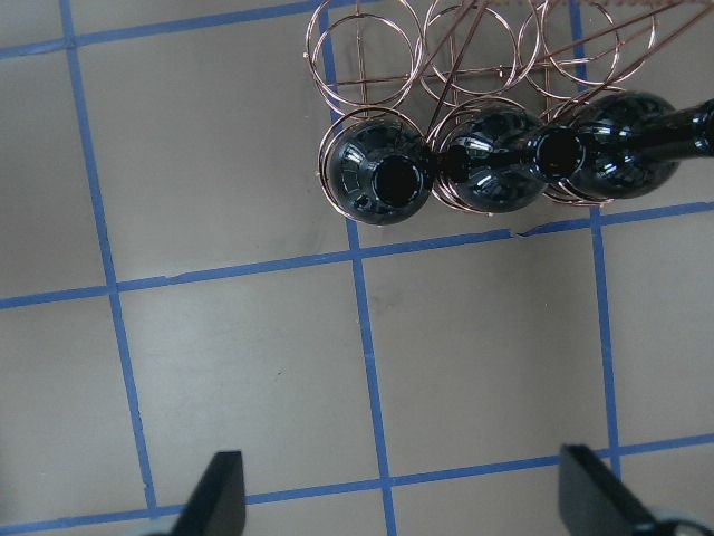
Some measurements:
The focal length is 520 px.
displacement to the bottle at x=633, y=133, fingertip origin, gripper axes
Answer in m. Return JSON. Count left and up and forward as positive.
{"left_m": -0.158, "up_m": 0.123, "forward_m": 0.176}
